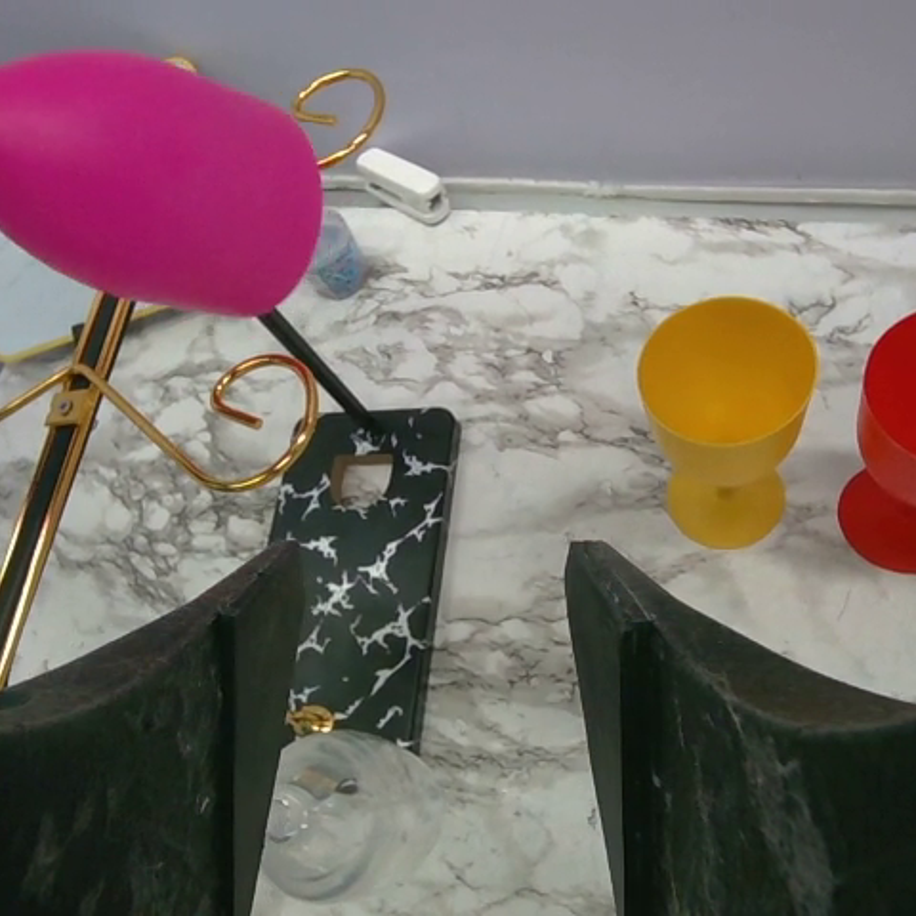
If an editor dragged the two together until they overlapped, respecting occlusion by depth, which of the gold hook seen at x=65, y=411 or the white clip would get covered?
the white clip
To get the gold hook sharp after focusing on the white clip, would the focus have to move farther out?
no
If the screen darkens row by row starting at the bottom, which of the white clip or the gold hook goes dark first?
the gold hook
Would the gold hook have to shift left in the image to move horizontally toward the white clip?
no
If the white clip should be pushed away from the gold hook, do the fingers go on its right or left side in the camera image?
left
